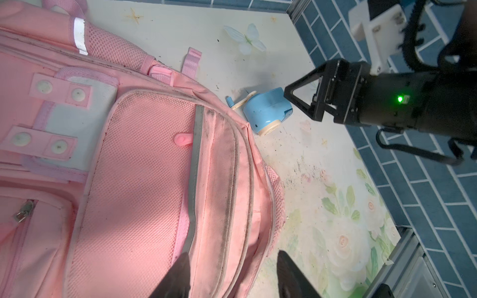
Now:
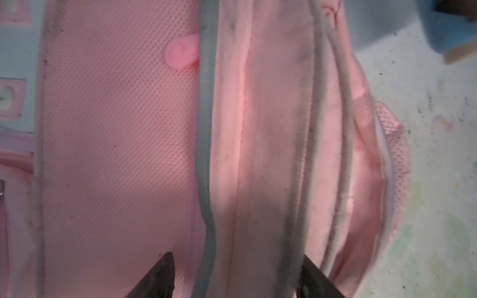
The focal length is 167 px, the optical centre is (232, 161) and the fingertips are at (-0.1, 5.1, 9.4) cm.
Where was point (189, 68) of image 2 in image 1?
[185, 145]
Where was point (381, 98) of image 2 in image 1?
[276, 163]
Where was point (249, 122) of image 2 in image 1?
[212, 171]
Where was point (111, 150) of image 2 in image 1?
[137, 181]
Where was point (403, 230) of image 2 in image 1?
[293, 238]
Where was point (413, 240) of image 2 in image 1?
[299, 244]
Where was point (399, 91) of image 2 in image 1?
[284, 160]
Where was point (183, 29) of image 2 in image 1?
[183, 129]
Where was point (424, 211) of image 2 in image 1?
[302, 226]
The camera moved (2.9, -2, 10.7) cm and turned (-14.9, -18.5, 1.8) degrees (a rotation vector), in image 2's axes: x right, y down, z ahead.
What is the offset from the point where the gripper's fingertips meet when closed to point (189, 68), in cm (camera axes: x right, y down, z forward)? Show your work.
Same point in image 1: (185, 145)
Lens distortion: small
With the camera's turn undone = (185, 145) rotated by (14.9, 18.5, -1.8) degrees = (238, 101)
Disparity in x = 238 - 189 = 49 px
Pixels from centre = 238 - 232 = 6 px
Depth = (focal length * move right - pixels from centre * move ahead) / disparity = (167 * 2.9 - 6 * 10.7) / 49 = (484.3 - 64.2) / 49 = 420.1 / 49 = 8.6 cm
Right of the camera ≈ -2.2 cm
Down from the camera ≈ -4.5 cm
From the fingertips = (right, down, depth) - fingertips = (-2.2, -4.5, 8.6) - (-0.1, 5.1, 9.4) = (-2.1, -9.6, -0.8) cm
Between the fingers? no
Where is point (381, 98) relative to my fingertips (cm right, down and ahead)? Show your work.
Same point in image 1: (276, 163)
Lens distortion: small
With the camera's turn undone = (276, 163) rotated by (14.9, 18.5, -1.8) degrees = (344, 112)
Disparity in x = 344 - 381 = -37 px
Pixels from centre = 344 - 232 = 112 px
Depth = (focal length * move right - pixels from centre * move ahead) / disparity = (167 * 2.9 - 112 * 10.7) / (-37) = (484.3 - 1198.4) / (-37) = -714.1 / (-37) = 19.3 cm
Right of the camera ≈ 17.3 cm
Down from the camera ≈ -6.9 cm
From the fingertips = (right, down, depth) - fingertips = (17.3, -6.9, 19.3) - (-0.1, 5.1, 9.4) = (17.4, -12.0, 9.9) cm
Between the fingers? no
